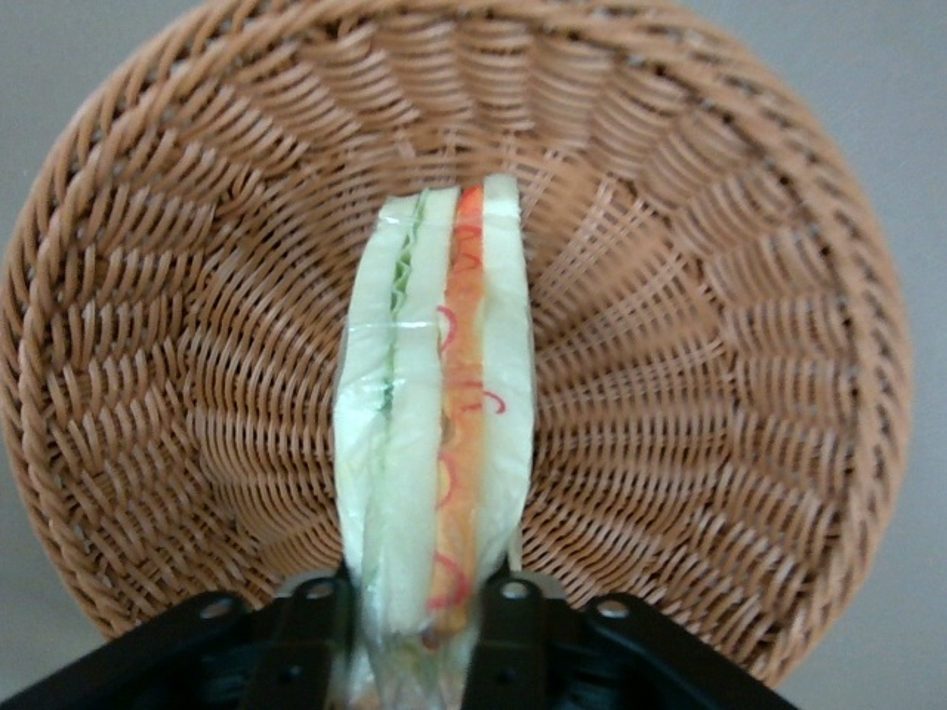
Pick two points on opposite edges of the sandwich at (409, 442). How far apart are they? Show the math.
Actual size ≈ 4.8 cm
Endpoints: (335, 442), (531, 442)
Apparent size = 531 - 335 = 196 px
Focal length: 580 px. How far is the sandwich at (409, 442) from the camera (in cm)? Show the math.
Distance = focal length × actual size / apparent size = 580 × 4.8 / 196 = 14.2 cm
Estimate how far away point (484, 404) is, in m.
0.140
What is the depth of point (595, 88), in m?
0.167
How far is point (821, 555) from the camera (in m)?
0.191
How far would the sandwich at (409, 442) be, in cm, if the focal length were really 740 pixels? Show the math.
Distance = focal length × actual size / apparent size = 740 × 4.8 / 196 = 18.1 cm
